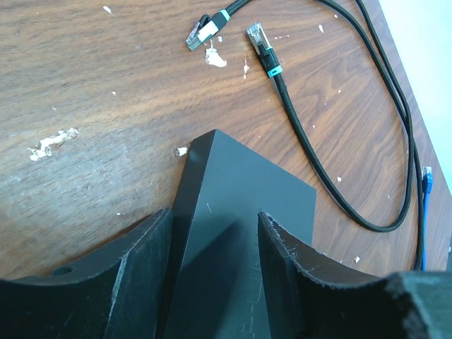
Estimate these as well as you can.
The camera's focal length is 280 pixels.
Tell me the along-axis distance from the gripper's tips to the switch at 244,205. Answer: 0.8 cm.
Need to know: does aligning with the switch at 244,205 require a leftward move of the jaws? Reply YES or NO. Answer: NO.
